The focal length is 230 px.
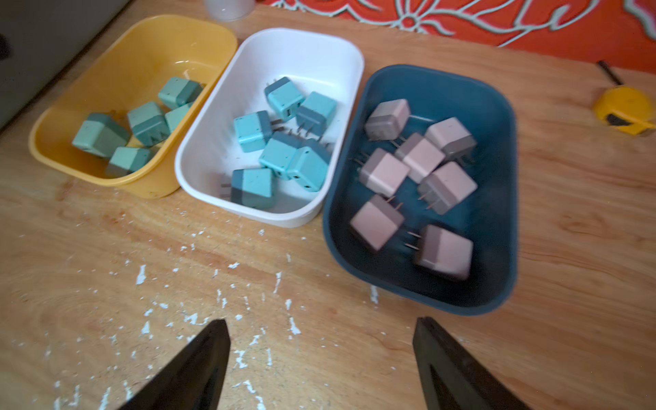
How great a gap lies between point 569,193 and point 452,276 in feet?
0.66

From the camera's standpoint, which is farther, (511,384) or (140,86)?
(140,86)

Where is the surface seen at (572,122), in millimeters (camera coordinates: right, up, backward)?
(356, 101, -323)

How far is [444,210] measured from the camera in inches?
10.04

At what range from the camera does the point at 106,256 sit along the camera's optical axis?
263mm

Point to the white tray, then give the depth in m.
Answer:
[301, 46], 0.310 m

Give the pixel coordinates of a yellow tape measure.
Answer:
[620,110]

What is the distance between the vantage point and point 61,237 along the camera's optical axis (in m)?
0.27

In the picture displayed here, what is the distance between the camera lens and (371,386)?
8.29 inches

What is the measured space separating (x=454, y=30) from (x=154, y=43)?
503mm

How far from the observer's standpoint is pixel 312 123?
0.30 m

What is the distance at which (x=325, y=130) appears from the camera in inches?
12.44

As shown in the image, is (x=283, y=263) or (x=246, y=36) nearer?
(x=283, y=263)

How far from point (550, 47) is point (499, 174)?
1.078 feet

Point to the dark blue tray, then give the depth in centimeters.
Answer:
(497,178), 23.4 centimeters

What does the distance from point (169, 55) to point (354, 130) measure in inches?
13.96

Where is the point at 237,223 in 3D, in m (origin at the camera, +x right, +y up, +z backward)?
(-0.100, -0.026, -0.276)

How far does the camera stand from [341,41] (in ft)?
0.95

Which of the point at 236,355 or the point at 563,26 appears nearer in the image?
the point at 236,355

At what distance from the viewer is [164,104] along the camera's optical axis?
334mm
